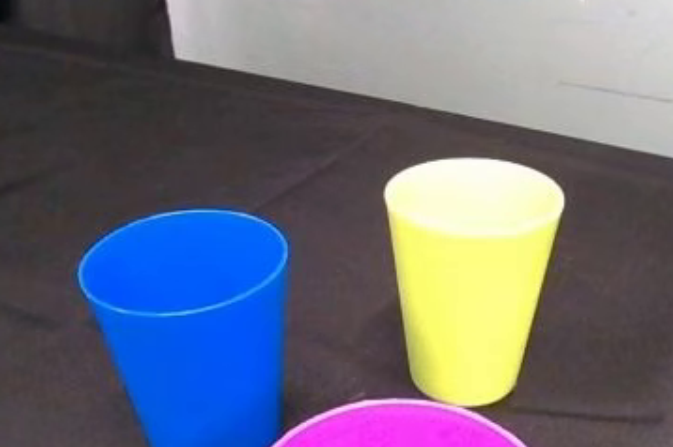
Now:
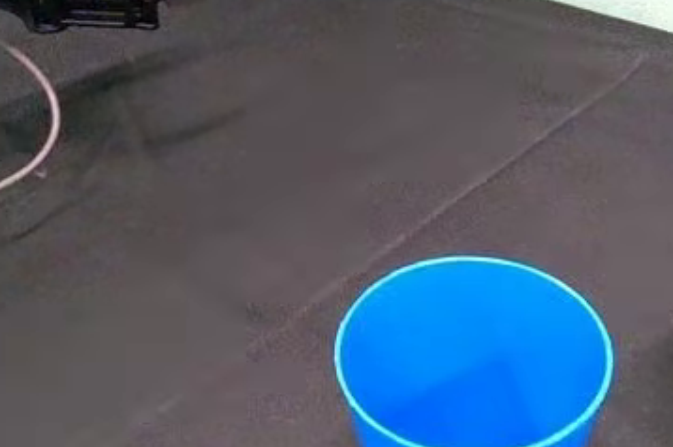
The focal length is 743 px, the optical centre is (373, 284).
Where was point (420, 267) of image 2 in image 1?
[153, 220]
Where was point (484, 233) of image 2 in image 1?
hidden
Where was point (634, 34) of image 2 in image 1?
[379, 106]
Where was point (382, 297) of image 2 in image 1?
[123, 242]
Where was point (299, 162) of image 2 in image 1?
[87, 211]
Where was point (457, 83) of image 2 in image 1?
[230, 147]
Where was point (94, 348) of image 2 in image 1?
out of view
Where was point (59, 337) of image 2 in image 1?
out of view
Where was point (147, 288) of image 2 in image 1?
out of view
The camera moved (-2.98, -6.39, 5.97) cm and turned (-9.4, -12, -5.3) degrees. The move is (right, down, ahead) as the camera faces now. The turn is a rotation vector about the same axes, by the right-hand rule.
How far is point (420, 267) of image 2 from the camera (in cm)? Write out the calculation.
Same point in image 1: (153, 220)
Lens distortion: small
Without the rotation = (153, 220) rotated by (9.4, 12, 5.3) degrees = (323, 86)
Parallax in y = 86 − 267 = -181 px
Pixels from centre = 86 − 284 = -198 px
Depth = (focal length × move down − pixels from centre × move ahead) ÷ parallax = (743 × (-6.39) − (-198) × 5.97) ÷ (-181) = (-4747.77 − (-1182.06)) ÷ (-181) = -3565.71 ÷ (-181) = 19.7 cm
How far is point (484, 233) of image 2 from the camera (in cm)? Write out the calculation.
Same point in image 1: hidden, so can't triangulate
Depth ≈ 33.6 cm
